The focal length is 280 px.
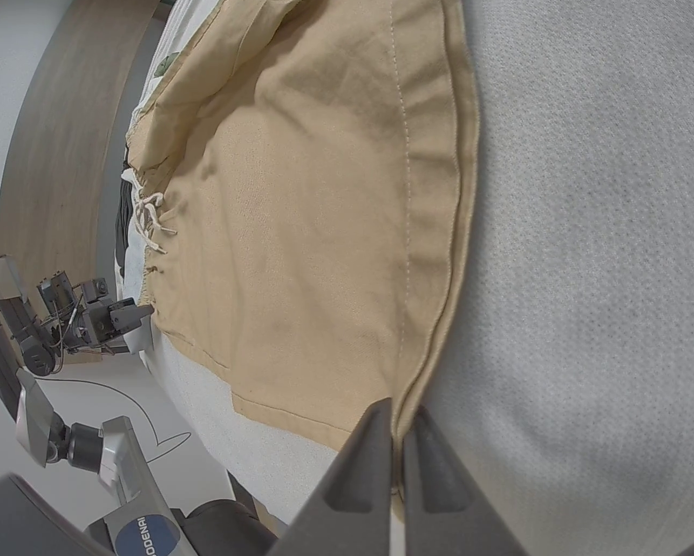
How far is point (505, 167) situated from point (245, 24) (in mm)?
179

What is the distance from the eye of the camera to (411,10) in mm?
70

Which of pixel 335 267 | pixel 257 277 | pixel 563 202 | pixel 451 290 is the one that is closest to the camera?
pixel 563 202

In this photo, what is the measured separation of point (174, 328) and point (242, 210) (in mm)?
213

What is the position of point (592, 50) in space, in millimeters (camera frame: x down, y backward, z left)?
(-60, -42, -63)

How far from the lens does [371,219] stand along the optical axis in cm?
10.1

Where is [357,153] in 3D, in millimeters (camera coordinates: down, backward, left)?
(-47, -102, -3)

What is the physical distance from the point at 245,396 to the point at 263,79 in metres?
0.192

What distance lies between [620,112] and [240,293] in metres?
0.191

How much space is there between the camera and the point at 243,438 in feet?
0.689

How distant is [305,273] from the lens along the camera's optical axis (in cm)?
12.7

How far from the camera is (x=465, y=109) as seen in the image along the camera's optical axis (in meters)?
0.069

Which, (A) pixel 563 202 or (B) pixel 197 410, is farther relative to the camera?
(B) pixel 197 410

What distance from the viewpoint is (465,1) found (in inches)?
2.51

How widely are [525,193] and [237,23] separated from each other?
7.68 inches

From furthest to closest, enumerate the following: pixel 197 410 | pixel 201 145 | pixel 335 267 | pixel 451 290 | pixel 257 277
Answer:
pixel 197 410, pixel 201 145, pixel 257 277, pixel 335 267, pixel 451 290

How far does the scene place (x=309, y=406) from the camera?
13.1cm

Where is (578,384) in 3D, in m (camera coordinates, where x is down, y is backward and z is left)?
(0.029, -0.055, -0.058)

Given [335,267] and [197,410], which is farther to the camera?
[197,410]

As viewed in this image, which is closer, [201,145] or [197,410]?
[201,145]

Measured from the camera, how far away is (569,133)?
0.051 meters

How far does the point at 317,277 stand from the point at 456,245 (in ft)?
0.211

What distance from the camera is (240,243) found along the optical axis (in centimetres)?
16.8
